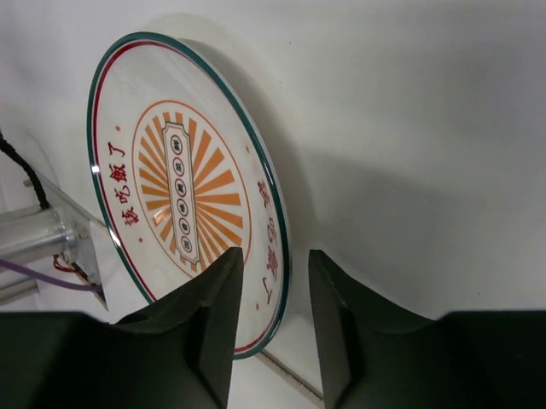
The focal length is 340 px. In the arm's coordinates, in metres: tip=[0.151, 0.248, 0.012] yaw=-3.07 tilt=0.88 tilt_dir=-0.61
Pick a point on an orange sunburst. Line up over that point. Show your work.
Orange sunburst: pixel (217, 198)
Going straight down, the gripper lands at: (281, 252)
Offset right in the image: about -0.064 m
Offset up in the image: about 0.009 m
Image right, in the arm's axes = (cos(yaw), sin(yaw)) = (cos(-3.07), sin(-3.07)) = (-0.997, -0.072)
Image up, in the arm's axes = (-sin(yaw), cos(yaw)) = (0.072, -0.997)
Move = offset right * image right + offset up * image up = -0.064 * (-0.997, -0.072) + 0.009 * (0.072, -0.997) = (0.064, -0.004) m
Target = tip + move = (0.151, 0.248) + (0.064, -0.004) = (0.215, 0.244) m
Length of the move = sqrt(0.064^2 + (-0.004)^2) = 0.064 m
Already lined up (within 0.02 m)? 0.064 >= 0.02, so no
